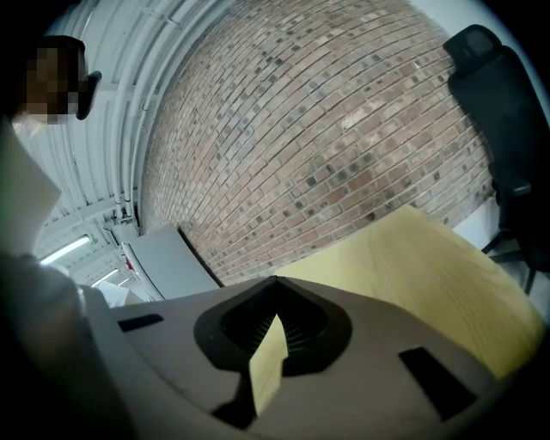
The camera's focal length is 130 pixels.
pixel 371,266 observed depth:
259 millimetres
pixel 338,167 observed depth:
544 millimetres
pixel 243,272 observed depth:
1099 millimetres
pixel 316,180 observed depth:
603 millimetres
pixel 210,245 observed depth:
1161 millimetres
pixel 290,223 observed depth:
741 millimetres
